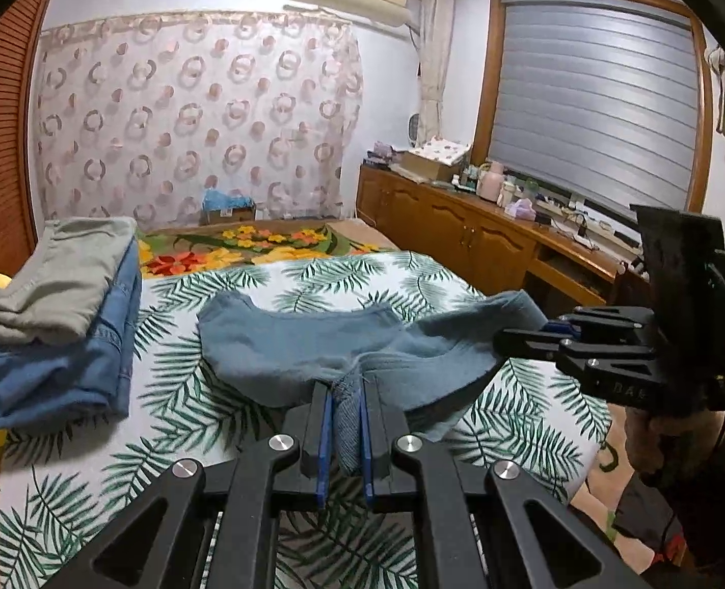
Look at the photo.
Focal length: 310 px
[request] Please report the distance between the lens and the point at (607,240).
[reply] Estimated at 47.5 in.
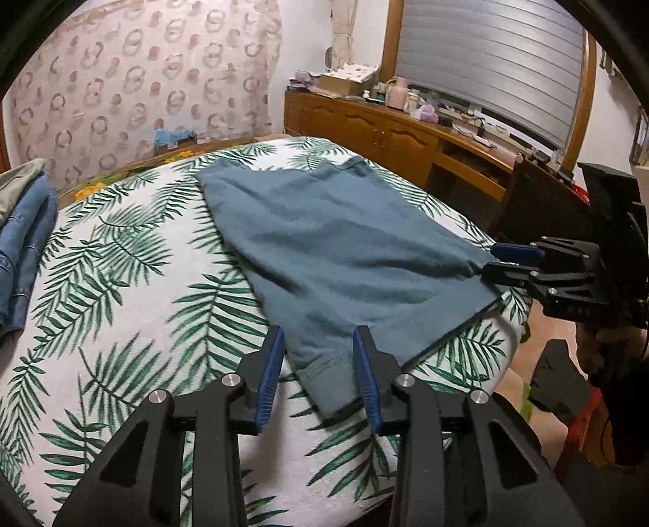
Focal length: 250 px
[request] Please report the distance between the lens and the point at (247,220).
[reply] Estimated at 7.6 in.
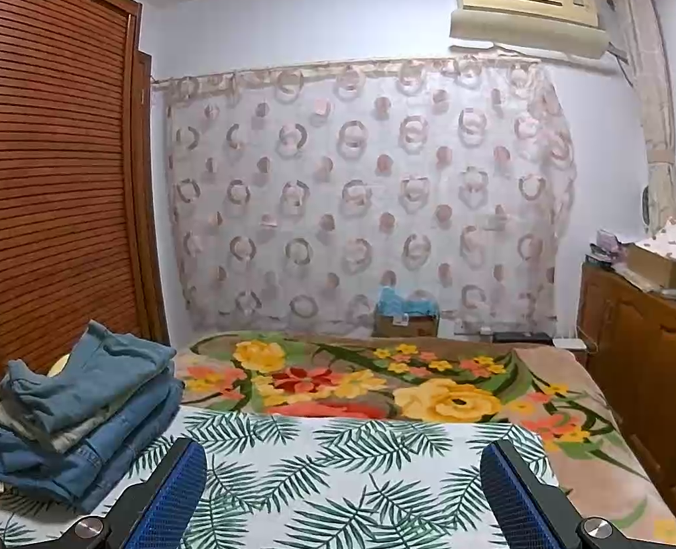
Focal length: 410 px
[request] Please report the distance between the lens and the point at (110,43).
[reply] Estimated at 42.3 in.
